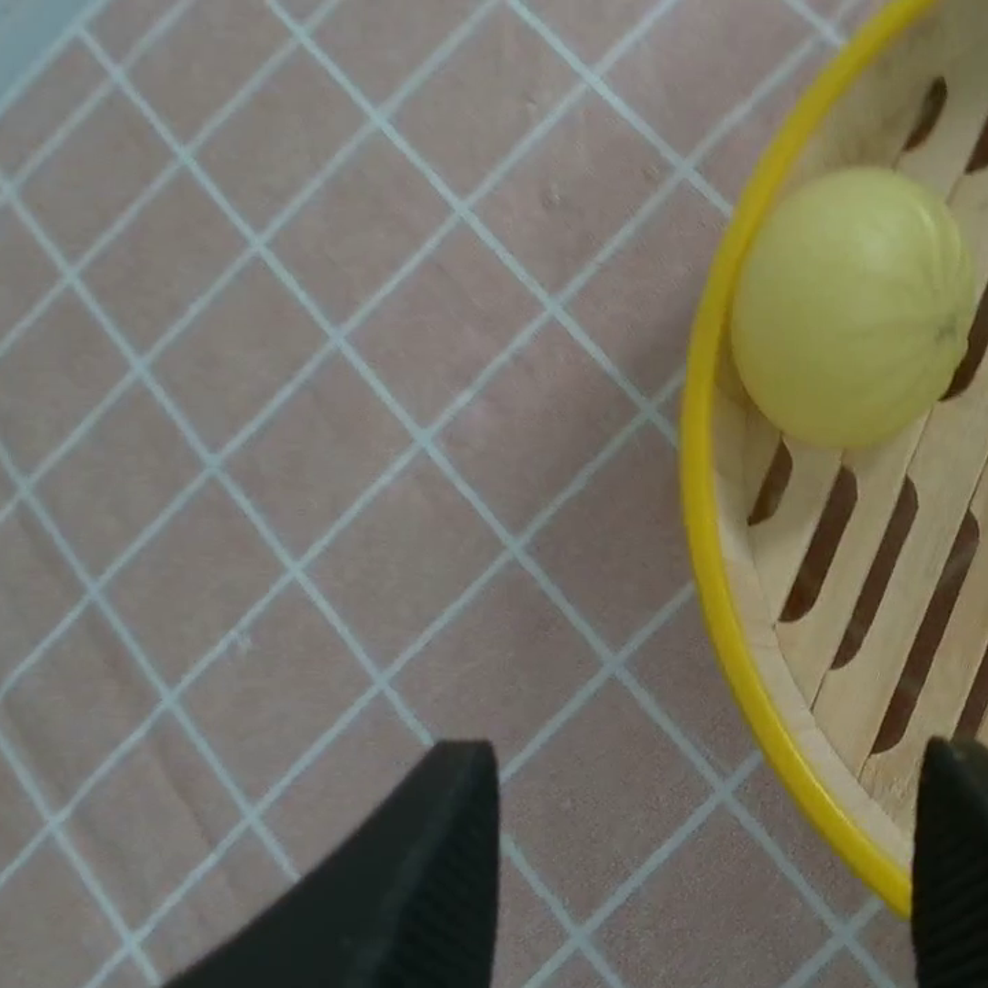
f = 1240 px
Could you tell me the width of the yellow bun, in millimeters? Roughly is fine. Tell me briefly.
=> The breadth of the yellow bun is about 48 millimeters.
